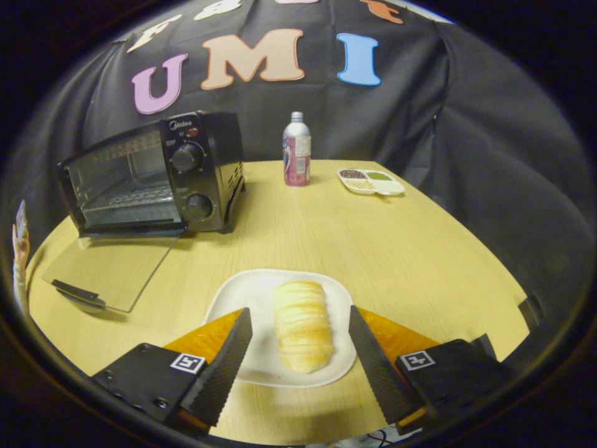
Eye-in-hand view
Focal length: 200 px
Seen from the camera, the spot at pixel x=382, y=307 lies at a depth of 0.194 metres.
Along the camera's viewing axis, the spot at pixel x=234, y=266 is 0.251 metres out.
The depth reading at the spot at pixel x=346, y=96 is 0.579 metres.
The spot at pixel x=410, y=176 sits 0.799 metres from the camera.
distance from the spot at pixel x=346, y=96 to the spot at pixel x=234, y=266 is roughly 0.719 metres
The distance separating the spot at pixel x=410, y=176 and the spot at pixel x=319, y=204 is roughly 0.642 metres.
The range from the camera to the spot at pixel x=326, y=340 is 0.143 metres.
